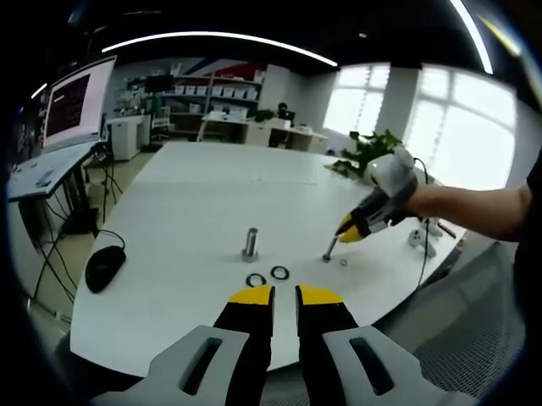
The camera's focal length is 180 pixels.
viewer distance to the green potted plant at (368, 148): 92.5 cm.
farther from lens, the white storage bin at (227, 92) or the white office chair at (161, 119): The white storage bin.
